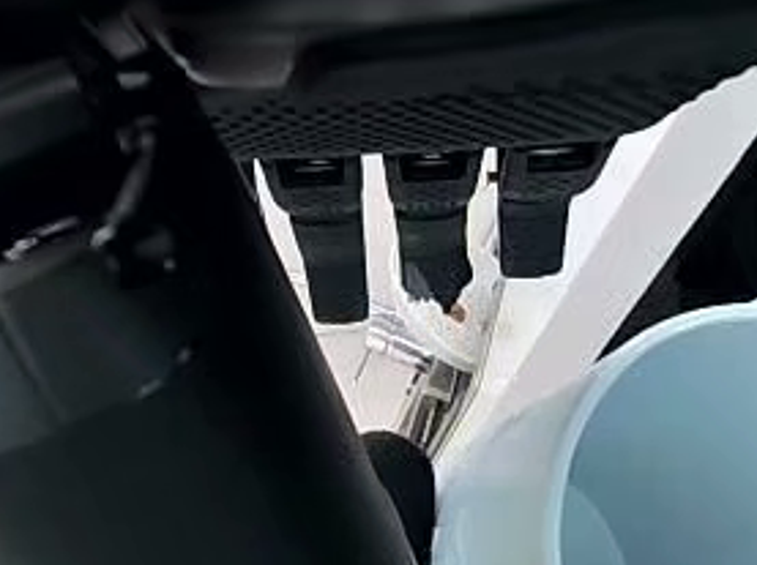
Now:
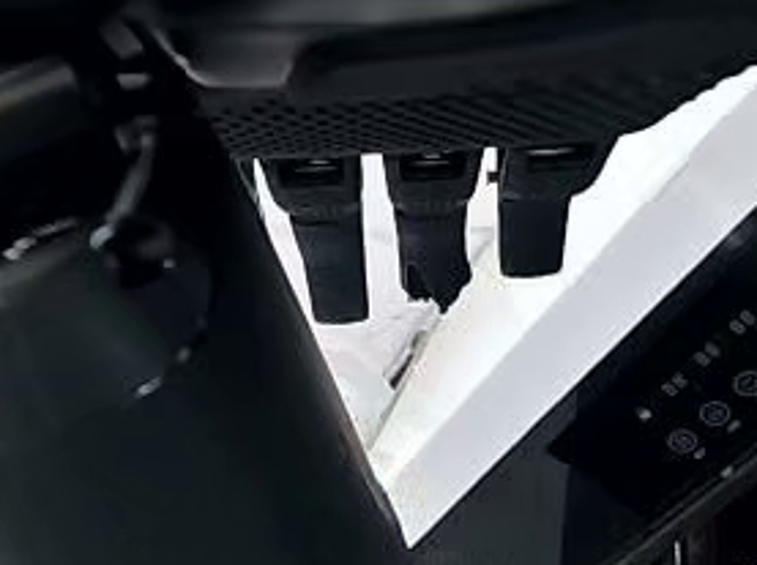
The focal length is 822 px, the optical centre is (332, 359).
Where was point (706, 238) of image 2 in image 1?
out of view
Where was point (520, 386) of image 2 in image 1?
[654, 211]
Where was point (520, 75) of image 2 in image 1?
on the gripper
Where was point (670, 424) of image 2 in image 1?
out of view
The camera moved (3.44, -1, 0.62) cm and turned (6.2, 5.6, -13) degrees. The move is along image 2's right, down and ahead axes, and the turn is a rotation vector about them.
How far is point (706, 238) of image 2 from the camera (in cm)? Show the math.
Same point in image 1: out of view, so can't triangulate
Depth ~ 39.5 cm
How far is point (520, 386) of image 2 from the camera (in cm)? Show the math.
Same point in image 1: (654, 211)
Lens distortion: small
With the camera's turn undone = (654, 211) rotated by (-6.2, -5.6, 13) degrees = (577, 368)
Parallax in x = 577 - 520 = 57 px
Pixels from centre = 577 - 332 = 245 px
Depth = (focal length * move right - pixels from centre * move ahead) / parallax = (822 * 3.44 - 245 * 0.62) / 57 = (2827.68 - 151.9) / 57 = 2675.78 / 57 = 46.9 cm
